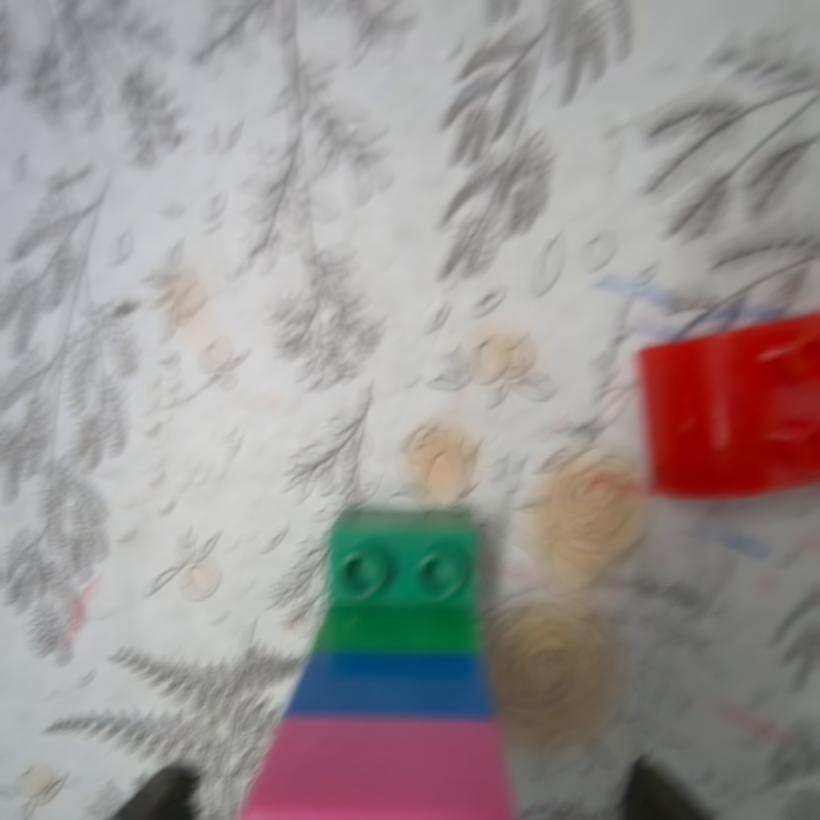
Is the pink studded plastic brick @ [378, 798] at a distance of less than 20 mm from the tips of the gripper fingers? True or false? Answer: false
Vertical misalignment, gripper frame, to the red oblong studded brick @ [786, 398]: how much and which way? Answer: up: 54 mm
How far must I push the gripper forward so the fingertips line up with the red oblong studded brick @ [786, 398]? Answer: 41 mm
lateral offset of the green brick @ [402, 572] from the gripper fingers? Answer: left: 2 mm
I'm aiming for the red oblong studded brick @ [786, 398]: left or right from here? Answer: right
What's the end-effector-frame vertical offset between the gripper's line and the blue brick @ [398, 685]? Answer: up: 23 mm
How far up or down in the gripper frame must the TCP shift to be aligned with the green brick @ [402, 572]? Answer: up: 23 mm
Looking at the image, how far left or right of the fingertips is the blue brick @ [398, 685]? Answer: left: 2 mm
